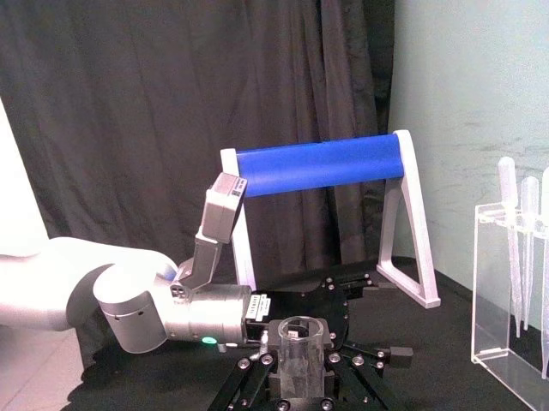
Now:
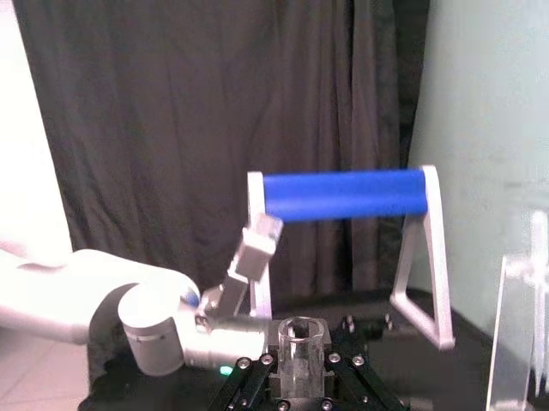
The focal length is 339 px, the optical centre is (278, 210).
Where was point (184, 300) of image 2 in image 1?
[161, 277]
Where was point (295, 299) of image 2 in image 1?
[283, 277]
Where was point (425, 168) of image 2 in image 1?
[398, 132]
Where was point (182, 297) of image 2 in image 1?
[160, 274]
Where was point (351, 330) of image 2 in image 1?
[330, 288]
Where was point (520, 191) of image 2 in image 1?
[497, 153]
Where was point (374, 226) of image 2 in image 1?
[357, 200]
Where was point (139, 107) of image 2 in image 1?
[112, 103]
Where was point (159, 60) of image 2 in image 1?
[127, 53]
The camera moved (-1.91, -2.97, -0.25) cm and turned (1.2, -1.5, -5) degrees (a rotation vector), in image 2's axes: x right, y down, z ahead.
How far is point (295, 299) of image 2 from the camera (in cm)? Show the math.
In image 1: (283, 277)
Lens distortion: small
With the camera's turn undone = (283, 277) rotated by (-1.2, 1.5, 5) degrees = (286, 285)
Parallax in y = 285 - 299 = -14 px
Pixels from centre = 285 - 210 = 75 px
Depth = (focal length * move down - pixels from centre * move ahead) / parallax = (339 * (-2.97) - 75 * (-0.25)) / (-14) = (-1006.83 - (-18.75)) / (-14) = -988.08 / (-14) = 70.6 cm
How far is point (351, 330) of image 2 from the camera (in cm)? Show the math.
In image 1: (330, 288)
Lens distortion: small
With the camera's turn undone = (330, 288) rotated by (-1.2, 1.5, 5) degrees = (332, 301)
Parallax in y = 301 - 330 = -29 px
Pixels from centre = 301 - 210 = 91 px
Depth = (focal length * move down - pixels from centre * move ahead) / parallax = (339 * (-2.97) - 91 * (-0.25)) / (-29) = (-1006.83 - (-22.75)) / (-29) = -984.08 / (-29) = 33.9 cm
